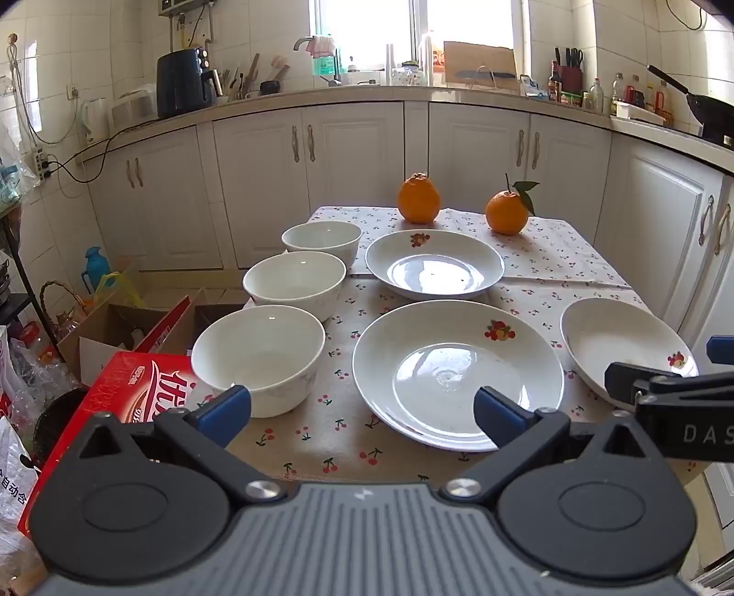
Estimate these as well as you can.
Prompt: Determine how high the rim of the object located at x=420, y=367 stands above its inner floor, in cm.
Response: 2.7

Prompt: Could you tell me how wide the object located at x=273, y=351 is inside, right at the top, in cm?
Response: 10.2

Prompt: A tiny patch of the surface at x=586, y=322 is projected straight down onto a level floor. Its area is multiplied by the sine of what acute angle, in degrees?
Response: 49

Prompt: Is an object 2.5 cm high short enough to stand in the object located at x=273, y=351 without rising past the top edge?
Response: yes

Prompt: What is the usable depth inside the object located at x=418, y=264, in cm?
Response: 2.8

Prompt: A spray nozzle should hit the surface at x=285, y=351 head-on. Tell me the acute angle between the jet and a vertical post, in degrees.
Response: 50

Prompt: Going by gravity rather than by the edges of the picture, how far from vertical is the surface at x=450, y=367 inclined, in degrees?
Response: 89

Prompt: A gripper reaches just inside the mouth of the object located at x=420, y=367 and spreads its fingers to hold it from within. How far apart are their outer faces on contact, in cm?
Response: 17.0

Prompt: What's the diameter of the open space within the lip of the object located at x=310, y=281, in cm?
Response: 10.5

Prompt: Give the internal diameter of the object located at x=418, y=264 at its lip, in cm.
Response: 17.2

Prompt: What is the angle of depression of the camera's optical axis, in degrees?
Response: 33

